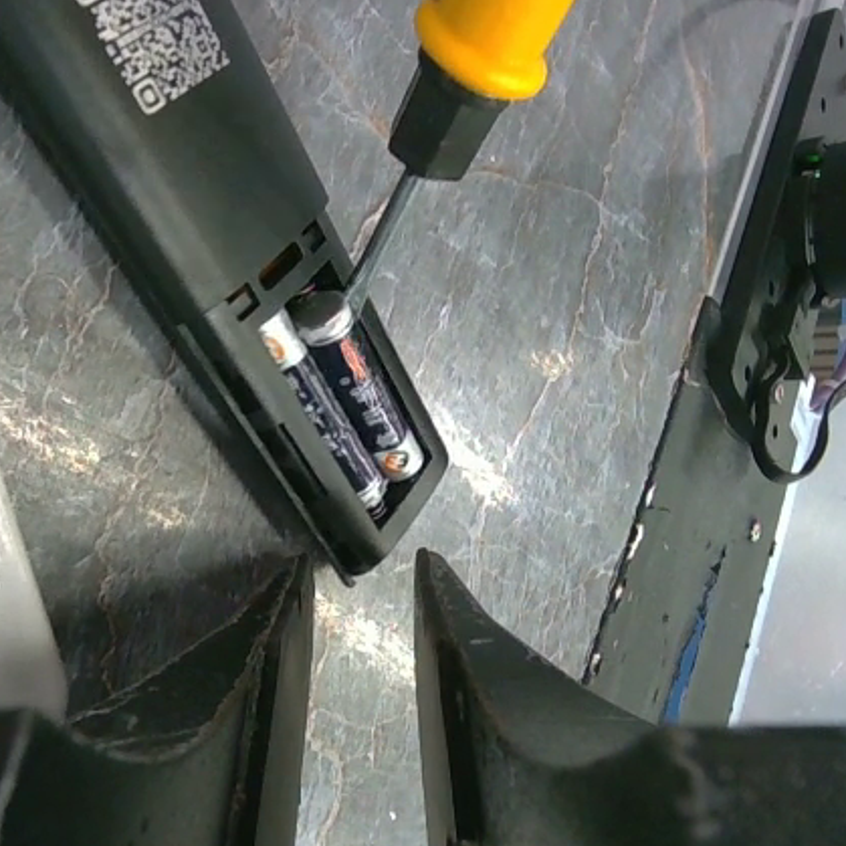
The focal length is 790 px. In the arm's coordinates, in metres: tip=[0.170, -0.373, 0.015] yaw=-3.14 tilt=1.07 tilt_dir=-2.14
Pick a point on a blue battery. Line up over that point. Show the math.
Blue battery: at (279, 336)
Going straight down, the gripper lands at: (357, 574)
Error right in the picture ~ -0.022 m
Error up in the picture ~ 0.042 m
Picture right, in the arm's axes = (cos(yaw), sin(yaw)) = (cos(-3.14), sin(-3.14)) = (-1.000, -0.002)
Picture up, in the arm's axes = (-sin(yaw), cos(yaw)) = (0.002, -1.000)
Move = error right * picture right + error up * picture up = -0.022 * (-1.000, -0.002) + 0.042 * (0.002, -1.000) = (0.022, -0.042) m
New position = tip + move = (0.170, -0.373) + (0.022, -0.042) = (0.192, -0.415) m
Length of the move = sqrt(0.022**2 + (-0.042)**2) = 0.047 m
Already lined up (within 0.02 m)? 0.047 >= 0.02, so no
